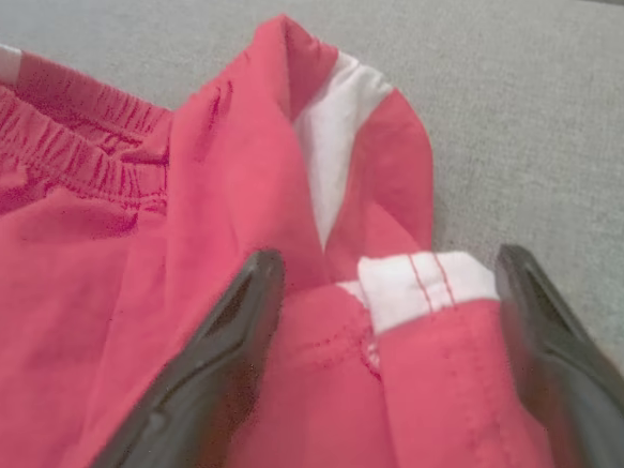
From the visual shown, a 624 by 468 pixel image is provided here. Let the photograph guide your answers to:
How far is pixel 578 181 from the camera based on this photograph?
17.6cm

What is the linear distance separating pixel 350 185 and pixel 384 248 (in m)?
0.020

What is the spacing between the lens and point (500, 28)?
24.7 centimetres

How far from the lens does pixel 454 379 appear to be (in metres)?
0.093

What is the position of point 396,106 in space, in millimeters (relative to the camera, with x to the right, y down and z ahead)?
(27, -41, 168)

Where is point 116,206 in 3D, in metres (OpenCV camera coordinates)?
(-0.058, -0.008, 0.165)

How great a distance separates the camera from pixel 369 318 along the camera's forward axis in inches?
4.20

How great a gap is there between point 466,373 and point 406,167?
84 millimetres

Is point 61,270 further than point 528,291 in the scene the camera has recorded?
Yes

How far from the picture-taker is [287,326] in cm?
10.7

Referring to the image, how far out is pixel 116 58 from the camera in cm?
27.5

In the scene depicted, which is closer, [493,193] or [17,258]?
[17,258]

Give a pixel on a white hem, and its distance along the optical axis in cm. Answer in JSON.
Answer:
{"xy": [424, 280], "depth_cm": 10.9}

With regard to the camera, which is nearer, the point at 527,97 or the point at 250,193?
the point at 250,193

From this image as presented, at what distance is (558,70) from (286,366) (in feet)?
0.615

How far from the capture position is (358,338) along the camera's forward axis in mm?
104

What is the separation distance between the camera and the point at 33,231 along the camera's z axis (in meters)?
0.153

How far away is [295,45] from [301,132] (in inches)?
1.10
